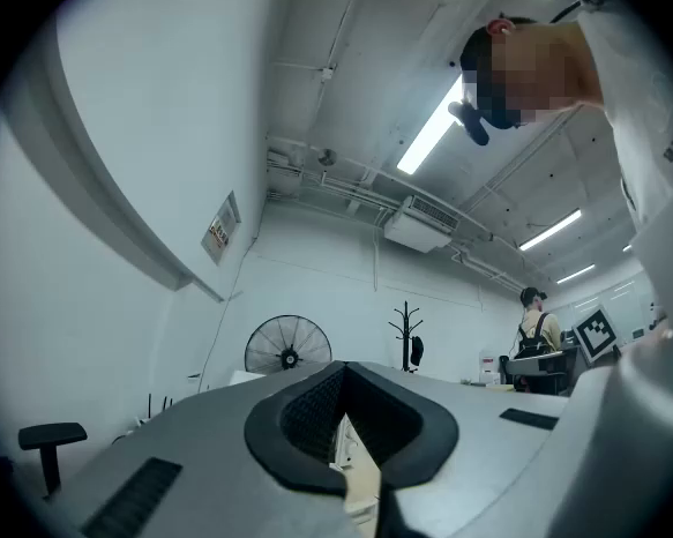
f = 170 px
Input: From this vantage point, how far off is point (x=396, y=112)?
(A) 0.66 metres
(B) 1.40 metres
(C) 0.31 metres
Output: B
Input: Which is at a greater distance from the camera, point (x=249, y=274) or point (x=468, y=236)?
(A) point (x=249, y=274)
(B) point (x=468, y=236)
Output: B
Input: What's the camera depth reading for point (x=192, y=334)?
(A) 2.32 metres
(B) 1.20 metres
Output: B
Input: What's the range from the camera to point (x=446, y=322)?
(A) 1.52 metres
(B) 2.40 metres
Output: B
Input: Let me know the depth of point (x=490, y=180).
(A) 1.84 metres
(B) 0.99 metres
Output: A
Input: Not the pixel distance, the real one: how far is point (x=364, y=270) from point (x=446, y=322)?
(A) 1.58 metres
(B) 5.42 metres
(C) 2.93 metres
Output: A
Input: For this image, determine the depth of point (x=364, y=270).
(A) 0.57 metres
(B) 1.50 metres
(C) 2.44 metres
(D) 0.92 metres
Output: C
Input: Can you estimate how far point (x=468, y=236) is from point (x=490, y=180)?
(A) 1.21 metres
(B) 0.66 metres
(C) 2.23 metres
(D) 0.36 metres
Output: A
